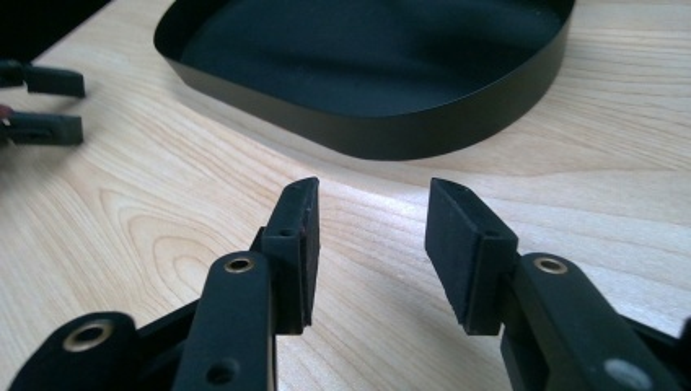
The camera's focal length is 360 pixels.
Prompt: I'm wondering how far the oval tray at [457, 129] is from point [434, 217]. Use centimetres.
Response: 6.2 cm.

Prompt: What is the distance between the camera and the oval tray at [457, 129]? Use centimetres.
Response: 14.7 cm.

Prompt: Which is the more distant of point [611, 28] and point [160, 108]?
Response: Point [160, 108].

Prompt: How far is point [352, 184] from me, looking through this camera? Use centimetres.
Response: 16.7 cm.

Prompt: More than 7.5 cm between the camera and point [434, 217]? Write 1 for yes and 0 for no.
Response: 1

